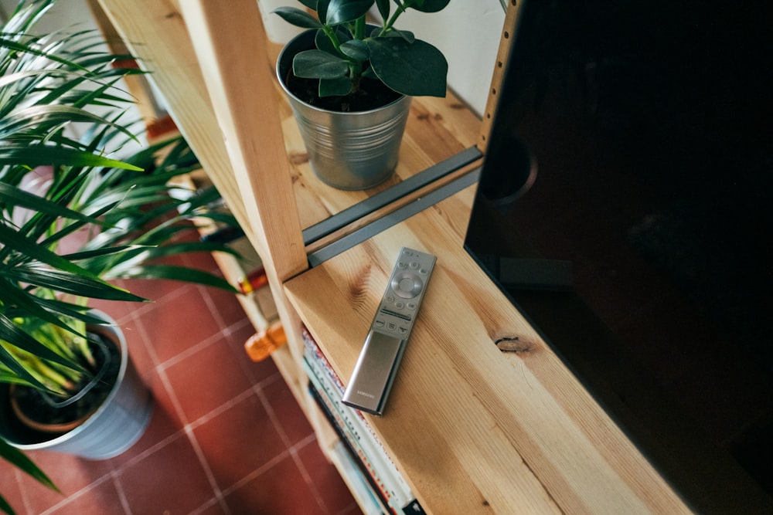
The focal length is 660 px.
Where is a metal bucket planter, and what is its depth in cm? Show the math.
Position in the image: (346, 133)
Edge pixels: (278, 59), (388, 177)
Apparent size = sqrt((388 - 278)**2 + (177 - 59)**2) = 161 px
Physical size ~ 16.1 cm
Distance = focal length * physical size / apparent size = 660 * 16.1 / 161 = 66.0 cm
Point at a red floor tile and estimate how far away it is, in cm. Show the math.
Position in the image: (240, 441)
Edge pixels: (212, 469), (267, 415)
Apparent size = sqrt((267 - 212)**2 + (469 - 415)**2) = 77 px
Physical size ~ 12.3 cm
Distance = focal length * physical size / apparent size = 660 * 12.3 / 77 = 105.4 cm
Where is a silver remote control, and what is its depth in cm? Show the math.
Position in the image: (389, 332)
Edge pixels: (361, 409), (420, 252)
Apparent size = sqrt((420 - 361)**2 + (409 - 252)**2) = 168 px
Physical size ~ 15.4 cm
Distance = focal length * physical size / apparent size = 660 * 15.4 / 168 = 60.5 cm
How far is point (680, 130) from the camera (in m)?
0.409
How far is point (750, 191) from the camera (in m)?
0.392
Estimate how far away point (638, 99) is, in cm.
42.1
